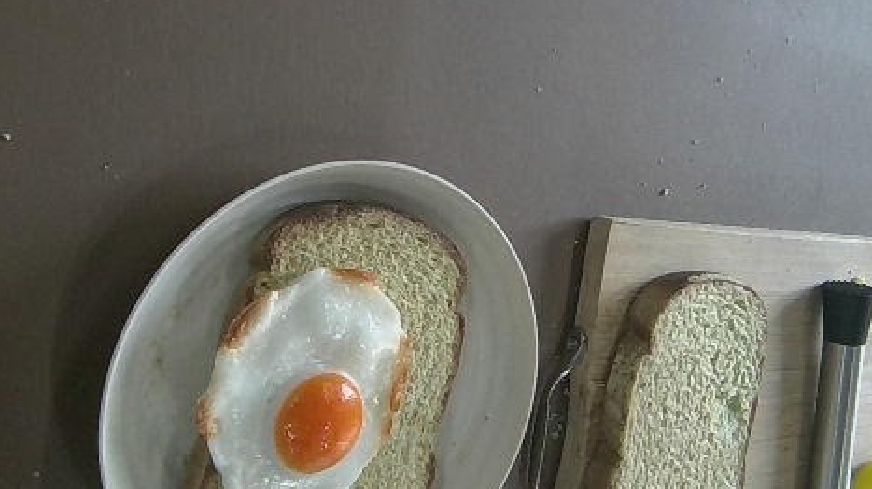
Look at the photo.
The egg is approximately 3 inches in width.
